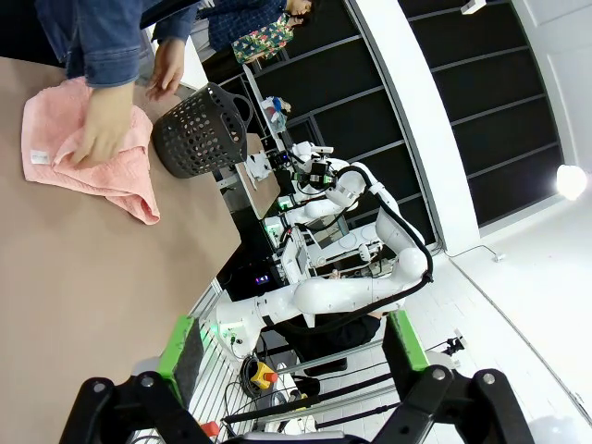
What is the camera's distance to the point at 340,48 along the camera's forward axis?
159.66 inches

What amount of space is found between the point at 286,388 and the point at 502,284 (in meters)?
2.79

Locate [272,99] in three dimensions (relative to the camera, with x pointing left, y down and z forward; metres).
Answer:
(0.294, -1.656, 4.128)

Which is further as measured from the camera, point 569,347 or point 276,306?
point 569,347

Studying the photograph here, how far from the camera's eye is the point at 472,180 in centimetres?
405.4

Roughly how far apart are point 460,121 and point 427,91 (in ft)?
1.94

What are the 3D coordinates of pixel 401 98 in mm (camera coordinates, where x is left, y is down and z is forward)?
(-1345, -1624, 3877)

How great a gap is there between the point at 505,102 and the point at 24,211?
495.4 centimetres

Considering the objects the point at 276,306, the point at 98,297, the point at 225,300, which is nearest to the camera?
the point at 98,297

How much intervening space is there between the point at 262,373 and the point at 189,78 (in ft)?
4.07

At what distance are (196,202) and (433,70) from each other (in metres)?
3.99

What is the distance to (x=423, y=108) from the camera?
3.87 meters

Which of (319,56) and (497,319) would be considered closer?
(497,319)

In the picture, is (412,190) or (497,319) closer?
(497,319)

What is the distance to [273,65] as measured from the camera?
14.003ft

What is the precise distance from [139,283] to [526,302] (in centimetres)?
320.6

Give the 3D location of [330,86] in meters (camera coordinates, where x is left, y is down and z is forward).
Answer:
(-0.479, -1.898, 4.240)

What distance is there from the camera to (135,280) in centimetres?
57.4

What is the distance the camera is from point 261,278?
288.8cm

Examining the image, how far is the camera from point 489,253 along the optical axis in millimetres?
3571

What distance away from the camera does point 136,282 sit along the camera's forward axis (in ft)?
1.88

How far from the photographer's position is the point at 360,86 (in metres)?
4.17

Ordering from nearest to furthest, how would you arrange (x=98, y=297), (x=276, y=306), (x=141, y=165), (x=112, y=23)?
1. (x=112, y=23)
2. (x=98, y=297)
3. (x=141, y=165)
4. (x=276, y=306)
